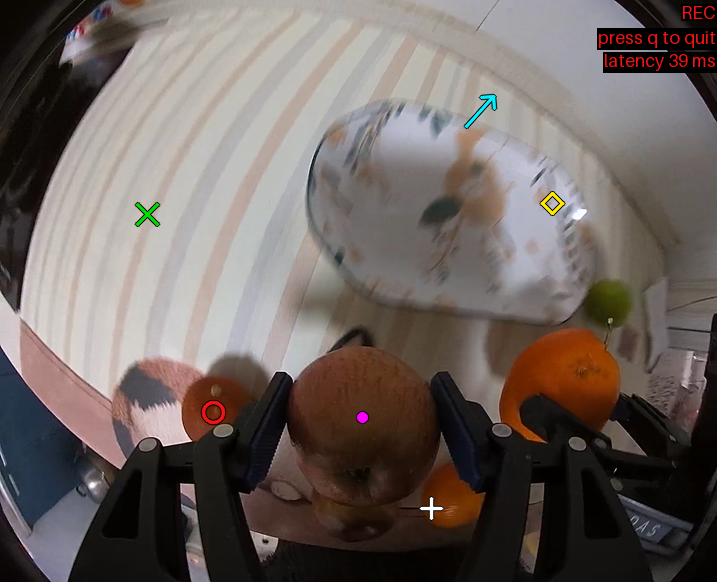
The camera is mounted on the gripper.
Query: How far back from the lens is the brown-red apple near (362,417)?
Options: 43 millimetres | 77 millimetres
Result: 77 millimetres
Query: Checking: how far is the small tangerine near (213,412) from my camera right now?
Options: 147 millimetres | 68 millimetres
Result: 147 millimetres
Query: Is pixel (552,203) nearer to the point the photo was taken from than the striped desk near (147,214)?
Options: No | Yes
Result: No
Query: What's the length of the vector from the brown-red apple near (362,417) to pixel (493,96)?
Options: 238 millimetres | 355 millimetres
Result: 355 millimetres
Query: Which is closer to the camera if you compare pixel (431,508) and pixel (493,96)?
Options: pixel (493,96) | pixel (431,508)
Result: pixel (431,508)
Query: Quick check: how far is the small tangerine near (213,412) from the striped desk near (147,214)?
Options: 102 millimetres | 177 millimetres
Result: 177 millimetres
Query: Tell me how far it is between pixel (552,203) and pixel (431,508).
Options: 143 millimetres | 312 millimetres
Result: 312 millimetres
